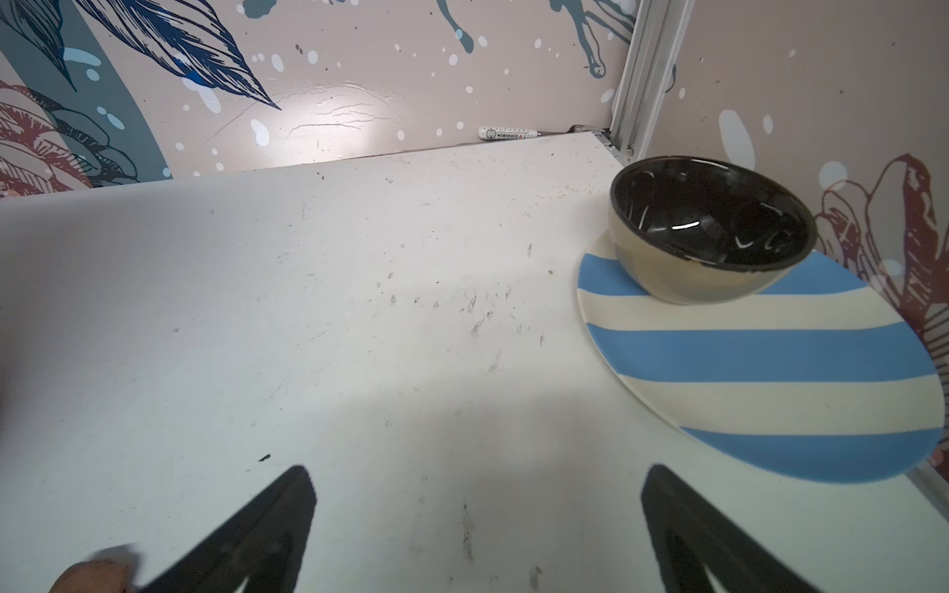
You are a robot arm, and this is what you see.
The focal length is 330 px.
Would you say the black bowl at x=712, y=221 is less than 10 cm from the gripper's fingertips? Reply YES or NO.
NO
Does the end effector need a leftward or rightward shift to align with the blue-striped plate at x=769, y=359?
Pretty sure it's right.
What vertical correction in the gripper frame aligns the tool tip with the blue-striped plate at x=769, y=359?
It's 3.6 cm down in the gripper's frame.
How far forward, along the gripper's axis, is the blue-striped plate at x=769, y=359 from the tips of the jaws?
Close to 10.3 cm.
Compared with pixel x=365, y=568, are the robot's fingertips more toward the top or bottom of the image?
The robot's fingertips are nearer the top of the image than pixel x=365, y=568.
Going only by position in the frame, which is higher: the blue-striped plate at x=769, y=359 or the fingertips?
The blue-striped plate at x=769, y=359 is higher in the frame.
